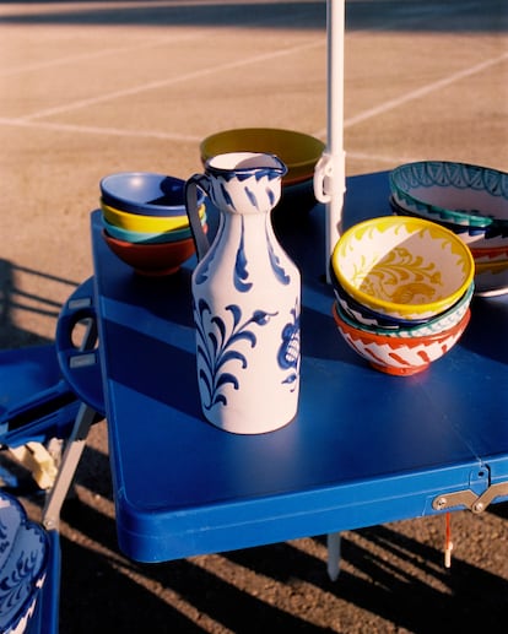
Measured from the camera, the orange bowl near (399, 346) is 117 cm away.
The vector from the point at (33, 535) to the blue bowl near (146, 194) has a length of 46 cm.
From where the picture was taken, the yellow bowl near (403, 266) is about 130 cm away.
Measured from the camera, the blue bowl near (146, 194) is 151 cm away.
